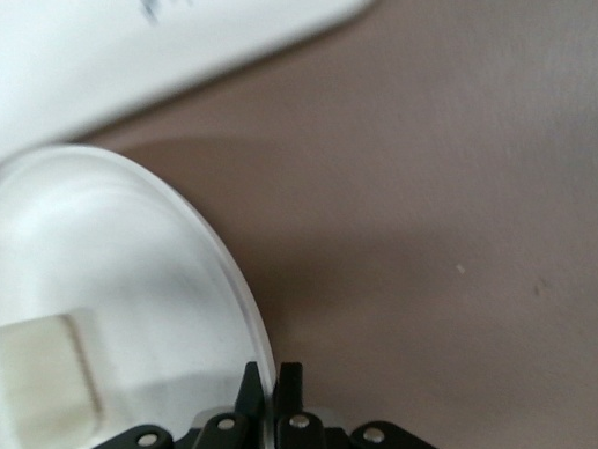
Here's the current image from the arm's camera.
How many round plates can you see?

There is one round plate in view.

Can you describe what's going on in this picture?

A black gripper is positioned at the rim of a round white plate, which holds a pale block-shaped item and sits on a brownish surface. Part of another white object with a dark marking shows in the upper left, and the image is somewhat blurry.

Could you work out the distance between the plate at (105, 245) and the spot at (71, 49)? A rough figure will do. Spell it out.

Nine centimetres.

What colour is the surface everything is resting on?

The surface is a greyish brown.

